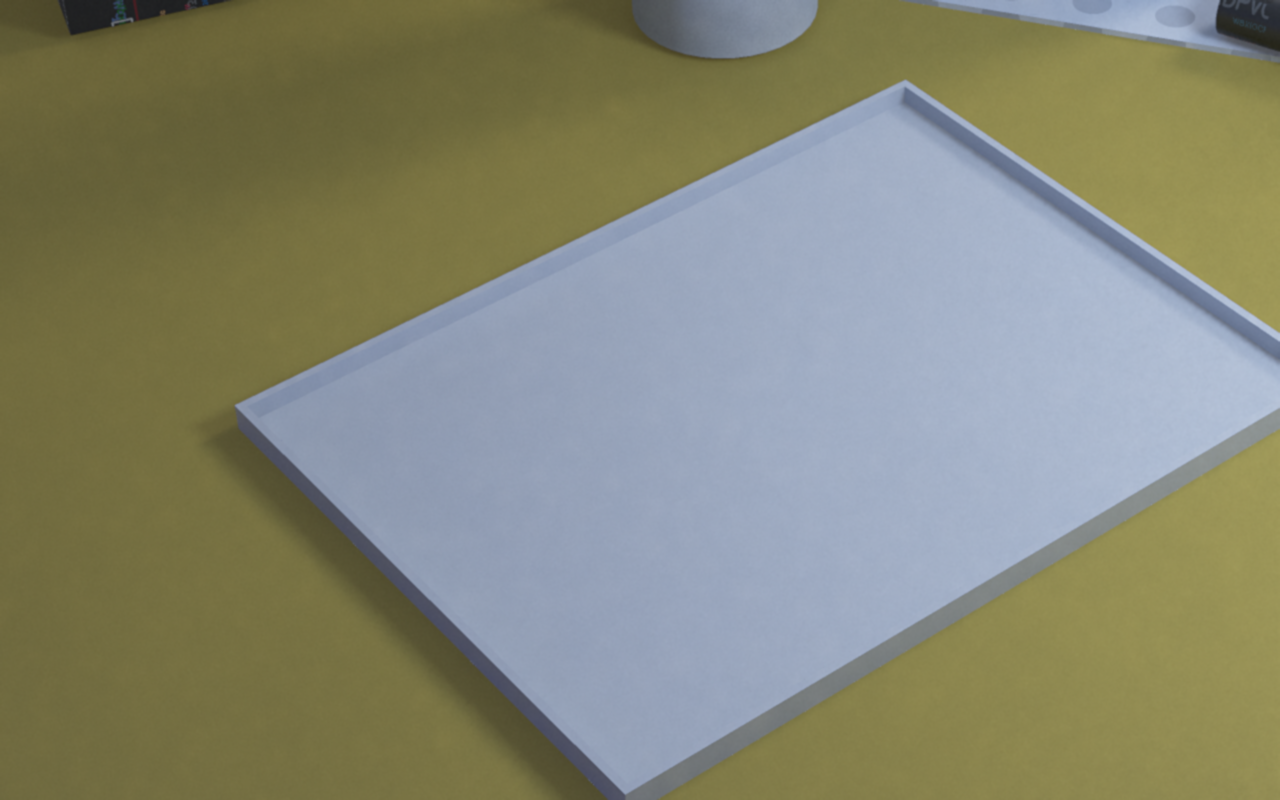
Distance, the spot at (704, 190) to the spot at (1068, 531)? [meters] Leave out the unit.
Answer:
0.224
If I'm looking through this camera, how far away is the spot at (1068, 531)? [meters] Leave out the unit.
Answer:
0.954
how about the spot at (704, 190), is it farther than 1.6 m from the camera
Write 1 for yes and 0 for no.
Answer:
0
Depth of the spot at (1057, 508) from the viewer? [meters] Leave out the unit.
Answer:
0.973
What's the straight distance from the spot at (647, 635) over to the spot at (913, 411)? [meters] Leave out the unit.
Answer:
0.139
For this image, is the camera closer to the spot at (625, 38) or not, when compared with the spot at (913, 411)? Write 1 for yes and 0 for no.
Answer:
0
